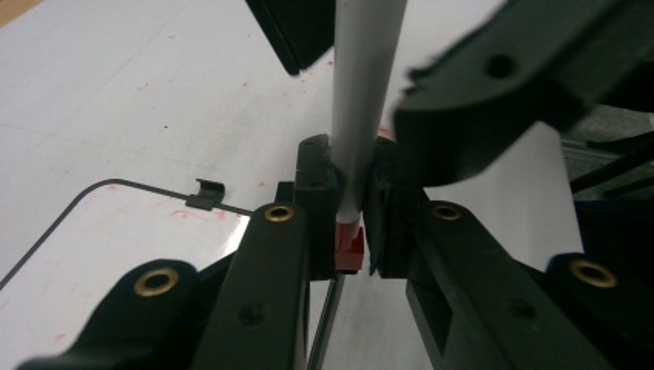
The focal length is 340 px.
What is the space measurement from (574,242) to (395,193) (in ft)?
1.09

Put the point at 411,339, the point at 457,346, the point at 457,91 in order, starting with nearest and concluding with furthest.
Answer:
the point at 457,346, the point at 457,91, the point at 411,339

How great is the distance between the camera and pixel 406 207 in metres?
0.09

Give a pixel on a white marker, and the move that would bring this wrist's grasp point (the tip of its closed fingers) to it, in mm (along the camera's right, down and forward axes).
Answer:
(363, 100), offset (4, -17, -23)

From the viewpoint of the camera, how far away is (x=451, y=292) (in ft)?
0.20

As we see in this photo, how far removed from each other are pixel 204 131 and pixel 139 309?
1.096 ft

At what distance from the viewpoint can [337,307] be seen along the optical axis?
0.27 meters

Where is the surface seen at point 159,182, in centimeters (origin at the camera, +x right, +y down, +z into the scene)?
(-16.0, -0.3, 31.8)

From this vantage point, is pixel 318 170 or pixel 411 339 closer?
pixel 318 170

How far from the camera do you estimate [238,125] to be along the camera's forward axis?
1.233 ft

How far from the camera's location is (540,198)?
0.35 m

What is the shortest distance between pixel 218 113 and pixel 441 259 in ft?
1.20

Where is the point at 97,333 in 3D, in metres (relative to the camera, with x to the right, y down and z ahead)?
(-0.036, 0.023, 0.052)

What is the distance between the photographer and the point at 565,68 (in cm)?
8.5

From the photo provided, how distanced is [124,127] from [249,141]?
13.3 centimetres

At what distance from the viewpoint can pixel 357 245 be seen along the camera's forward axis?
0.14 metres

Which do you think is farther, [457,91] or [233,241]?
[233,241]

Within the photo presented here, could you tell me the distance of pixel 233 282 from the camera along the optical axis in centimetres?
5.9
